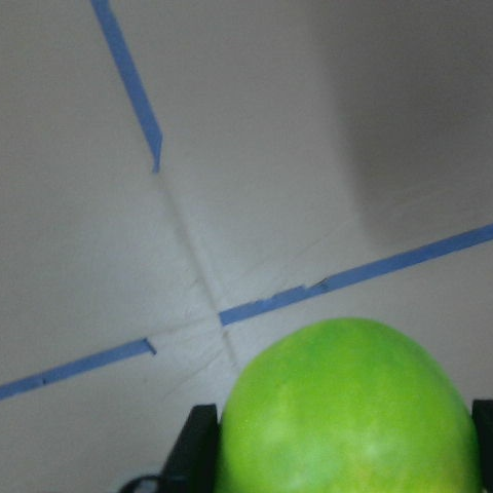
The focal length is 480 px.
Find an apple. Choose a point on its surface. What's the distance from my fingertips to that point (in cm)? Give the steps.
Where the fingertips would meet: pixel (342, 418), depth ~ 16.0 cm
Apple: pixel (344, 408), depth ~ 13.9 cm
Ahead = object depth - fingertip depth = 13.9 - 16.0 = -2.1 cm
Right of the fingertips ~ -0.1 cm
Down from the fingertips ~ -1.0 cm
Distance = sqrt(ahead**2 + right**2 + down**2) = sqrt((-2.1)**2 + (-0.1)**2 + (-1.0)**2) = 2.3 cm
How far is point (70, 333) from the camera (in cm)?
31.3
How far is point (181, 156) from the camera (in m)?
0.279
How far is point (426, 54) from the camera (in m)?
0.260
